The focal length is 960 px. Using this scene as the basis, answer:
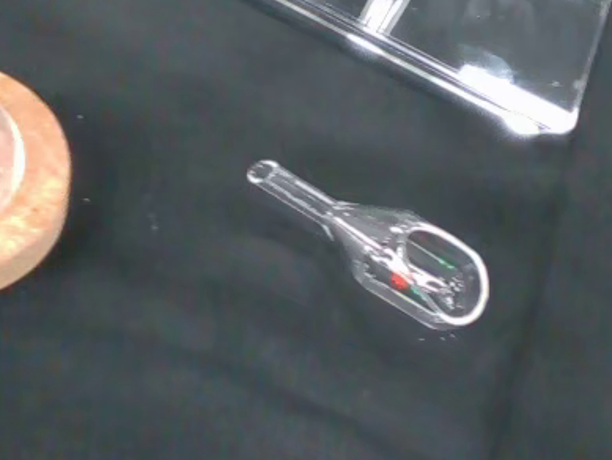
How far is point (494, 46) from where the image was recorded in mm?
449

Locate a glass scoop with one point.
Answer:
(405,263)

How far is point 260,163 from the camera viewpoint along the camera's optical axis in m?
0.39

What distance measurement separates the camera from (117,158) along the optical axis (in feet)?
1.23

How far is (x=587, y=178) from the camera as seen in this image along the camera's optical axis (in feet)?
1.43

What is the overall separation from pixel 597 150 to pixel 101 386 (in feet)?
0.81

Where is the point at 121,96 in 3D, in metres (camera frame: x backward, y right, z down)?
(-0.386, -0.073, -0.053)

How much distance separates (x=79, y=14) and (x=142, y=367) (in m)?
0.15

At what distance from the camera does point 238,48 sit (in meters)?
0.41

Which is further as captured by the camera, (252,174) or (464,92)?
(464,92)

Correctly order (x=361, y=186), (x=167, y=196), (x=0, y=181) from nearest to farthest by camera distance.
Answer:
(x=0, y=181)
(x=167, y=196)
(x=361, y=186)

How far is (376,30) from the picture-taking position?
433 millimetres

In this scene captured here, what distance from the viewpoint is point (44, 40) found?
386mm

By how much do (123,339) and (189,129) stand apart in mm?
90

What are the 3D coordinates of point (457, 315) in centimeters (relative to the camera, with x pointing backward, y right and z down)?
(-38.7, 6.1, 3.5)

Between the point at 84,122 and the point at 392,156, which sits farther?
the point at 392,156

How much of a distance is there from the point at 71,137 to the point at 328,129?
104 mm

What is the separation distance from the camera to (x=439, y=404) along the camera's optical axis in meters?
0.38
